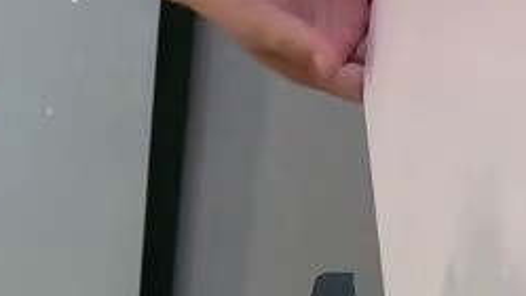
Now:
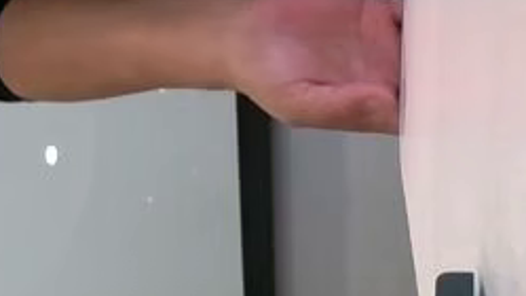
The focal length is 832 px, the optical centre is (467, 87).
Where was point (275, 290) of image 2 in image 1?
[178, 216]
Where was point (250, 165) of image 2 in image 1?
[165, 85]
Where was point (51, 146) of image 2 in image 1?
out of view
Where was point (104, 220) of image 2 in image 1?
[2, 125]
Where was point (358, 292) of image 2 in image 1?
[263, 227]
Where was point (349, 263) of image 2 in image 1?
[258, 196]
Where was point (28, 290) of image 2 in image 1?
out of view
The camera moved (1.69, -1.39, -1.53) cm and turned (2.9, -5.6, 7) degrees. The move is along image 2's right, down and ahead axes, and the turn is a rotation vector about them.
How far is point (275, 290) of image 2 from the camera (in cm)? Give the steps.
Same point in image 1: (178, 216)
Lens distortion: small
With the camera's turn undone = (178, 216) rotated by (-2.9, 5.6, -7) degrees = (284, 284)
Shift in x = 284 - 275 = 9 px, too small to triangulate
Estimated depth ≈ 146.5 cm
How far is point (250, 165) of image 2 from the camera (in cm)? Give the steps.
Same point in image 1: (165, 85)
Lens distortion: small
With the camera's turn undone = (165, 85) rotated by (-2.9, 5.6, -7) degrees = (258, 157)
Shift in x = 258 - 250 = 8 px, too small to triangulate
Estimated depth ≈ 140.0 cm
